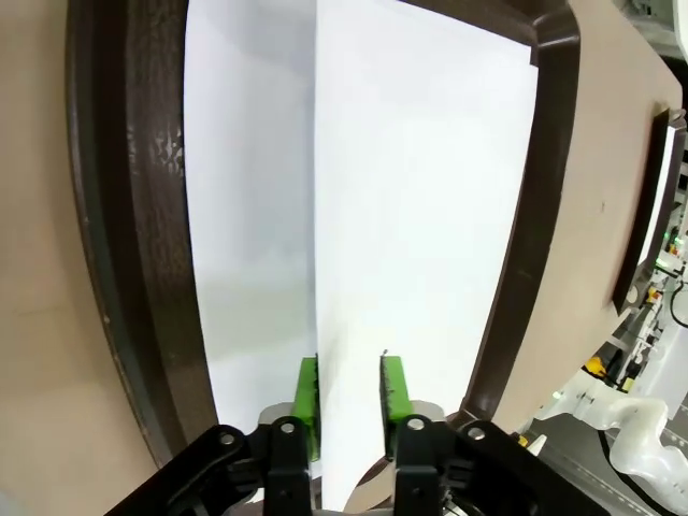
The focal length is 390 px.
> Guess how far the spot at (659, 241) is from the lens. I need it in cm. Number only.
68.7
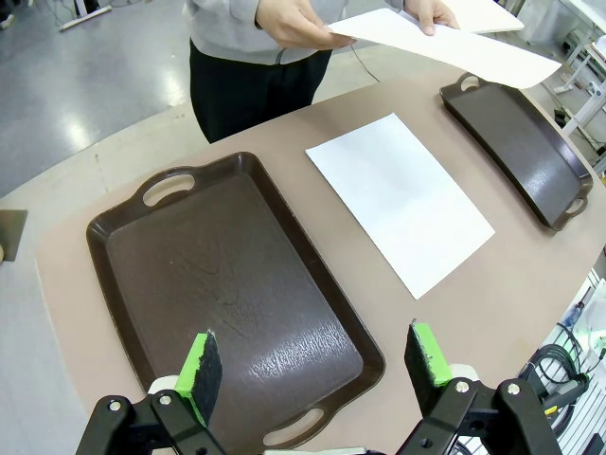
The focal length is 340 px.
> Guess how far the spot at (82, 376) is from the lens. I need it in cm. Number only.
37.1
